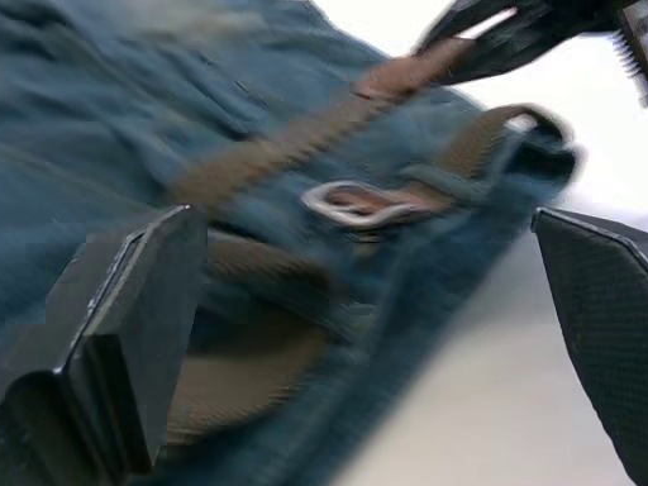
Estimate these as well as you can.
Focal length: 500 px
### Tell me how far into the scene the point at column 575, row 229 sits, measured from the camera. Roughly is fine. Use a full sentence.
In this image, the depth of the point at column 575, row 229 is roughly 9 cm.

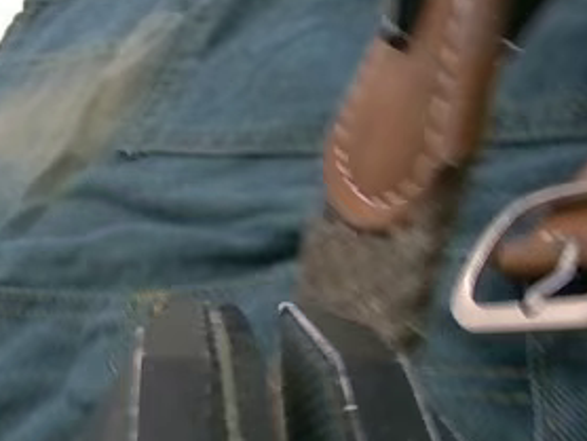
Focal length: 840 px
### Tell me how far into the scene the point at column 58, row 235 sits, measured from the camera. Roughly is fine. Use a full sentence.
In this image, the depth of the point at column 58, row 235 is roughly 34 cm.

